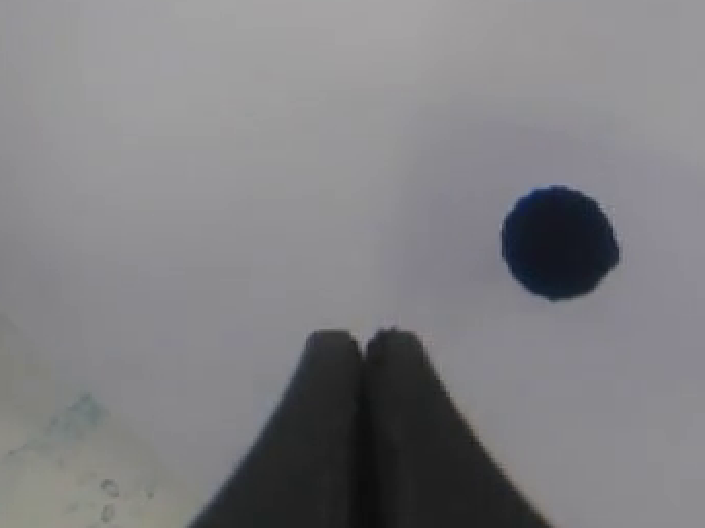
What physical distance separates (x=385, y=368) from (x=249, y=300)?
47 mm

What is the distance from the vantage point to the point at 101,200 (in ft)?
0.49

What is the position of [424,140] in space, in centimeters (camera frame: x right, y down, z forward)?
(1.1, -1.8, 14.9)

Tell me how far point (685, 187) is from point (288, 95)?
0.194ft

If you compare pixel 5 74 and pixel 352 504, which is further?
pixel 5 74

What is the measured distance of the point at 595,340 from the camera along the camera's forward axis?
0.473ft

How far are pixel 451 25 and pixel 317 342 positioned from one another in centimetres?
5.9

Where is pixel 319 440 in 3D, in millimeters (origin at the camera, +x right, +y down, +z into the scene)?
(-3, 15, 92)

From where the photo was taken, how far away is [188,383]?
0.15 m

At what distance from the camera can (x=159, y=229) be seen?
0.493ft

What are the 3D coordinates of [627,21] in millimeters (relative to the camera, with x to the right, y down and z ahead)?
(40, -35, 146)

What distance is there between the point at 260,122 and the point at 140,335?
3.6cm

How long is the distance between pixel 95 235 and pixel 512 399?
6.5cm

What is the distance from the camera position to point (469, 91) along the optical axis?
14.8 cm

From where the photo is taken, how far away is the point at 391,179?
0.488 feet

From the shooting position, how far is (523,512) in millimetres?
83

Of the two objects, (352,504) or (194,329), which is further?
(194,329)

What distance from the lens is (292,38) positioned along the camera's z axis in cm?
15.1

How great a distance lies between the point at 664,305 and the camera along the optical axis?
0.14m

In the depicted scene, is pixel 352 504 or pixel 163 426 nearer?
pixel 352 504
